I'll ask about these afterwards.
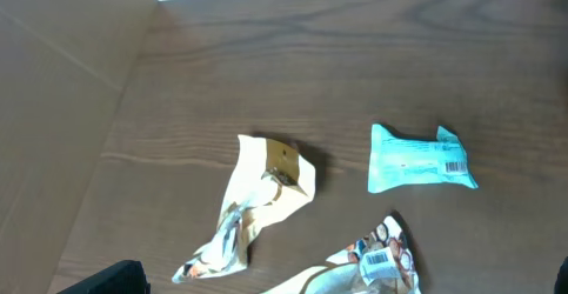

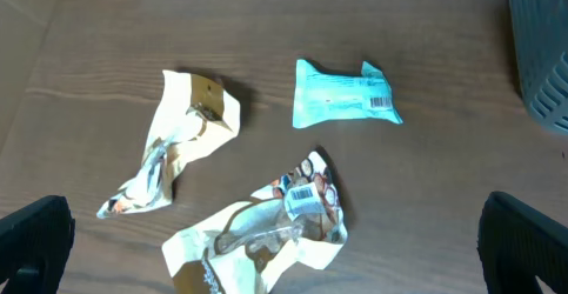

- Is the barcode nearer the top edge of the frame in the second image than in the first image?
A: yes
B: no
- A
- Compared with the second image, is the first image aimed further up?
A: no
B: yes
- B
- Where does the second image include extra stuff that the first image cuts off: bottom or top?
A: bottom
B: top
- A
